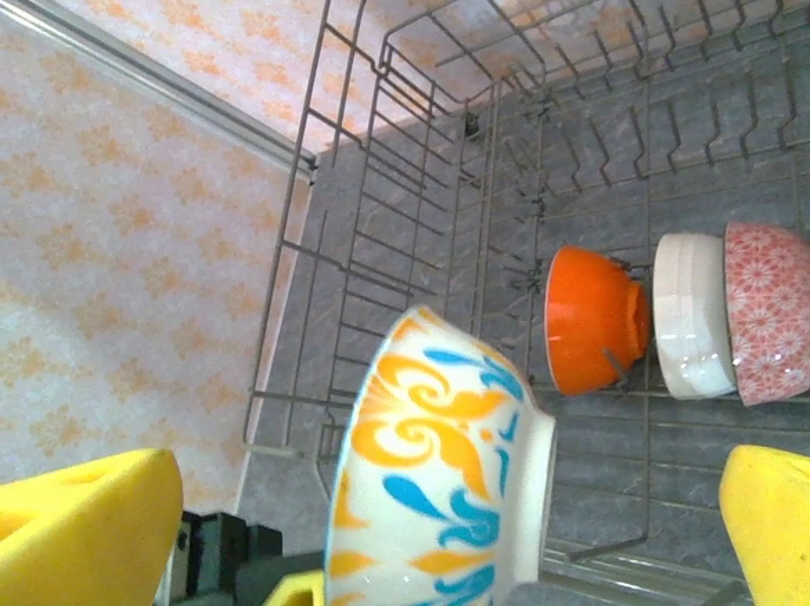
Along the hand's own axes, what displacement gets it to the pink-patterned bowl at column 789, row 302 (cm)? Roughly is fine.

Shift 18 centimeters right, 7 centimeters down and 18 centimeters forward.

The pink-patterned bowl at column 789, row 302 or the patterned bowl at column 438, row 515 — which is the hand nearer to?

I'd say the patterned bowl.

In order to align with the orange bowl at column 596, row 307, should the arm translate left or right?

Easy: right.

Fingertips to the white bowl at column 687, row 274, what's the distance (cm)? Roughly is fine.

Estimated at 28 centimeters.

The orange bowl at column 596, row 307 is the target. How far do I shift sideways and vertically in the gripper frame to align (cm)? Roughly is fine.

To line the gripper up with the orange bowl at column 596, row 307 in its own frame, it should move 10 centimeters right and 12 centimeters down.

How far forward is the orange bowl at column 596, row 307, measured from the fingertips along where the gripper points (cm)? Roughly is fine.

The orange bowl at column 596, row 307: 26 centimeters.

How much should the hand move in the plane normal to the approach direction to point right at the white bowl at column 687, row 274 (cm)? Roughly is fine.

The alignment correction needed for the white bowl at column 687, row 274 in the gripper's frame is 14 centimeters right and 7 centimeters down.

